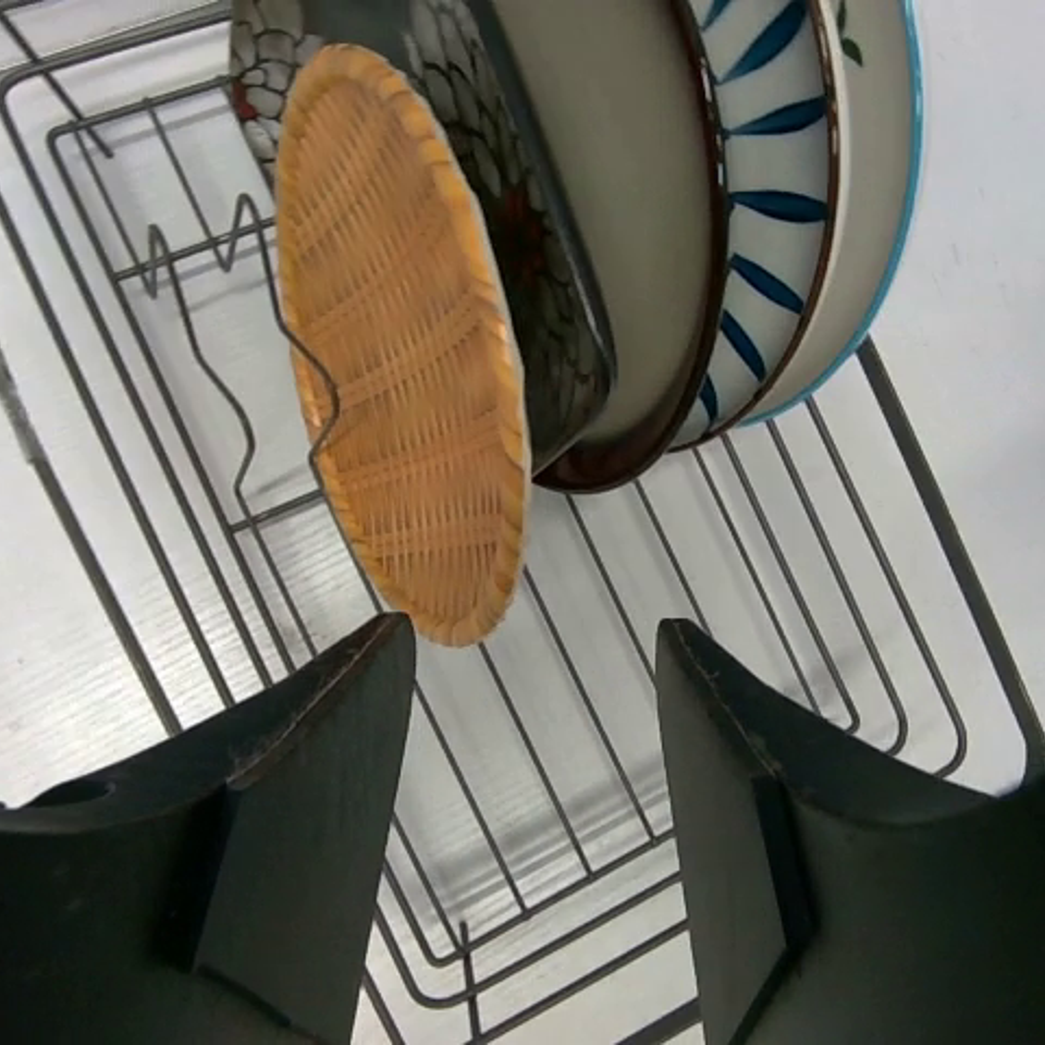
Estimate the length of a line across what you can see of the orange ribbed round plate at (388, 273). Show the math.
Real span ~ 16.8 cm
Edge pixels: (343, 46), (462, 644)
Span in the image = sqrt((462 - 343)**2 + (644 - 46)**2) = 610 px
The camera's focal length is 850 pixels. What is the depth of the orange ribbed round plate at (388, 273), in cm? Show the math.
Distance = focal length * real span / span in the image = 850 * 16.8 / 610 = 23.4 cm
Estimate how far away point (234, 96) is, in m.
0.333
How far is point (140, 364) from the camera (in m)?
0.347
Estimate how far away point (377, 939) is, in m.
0.353
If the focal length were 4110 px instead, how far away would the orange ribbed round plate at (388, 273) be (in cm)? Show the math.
Distance = focal length * real span / span in the image = 4110 * 16.8 / 610 = 113.2 cm
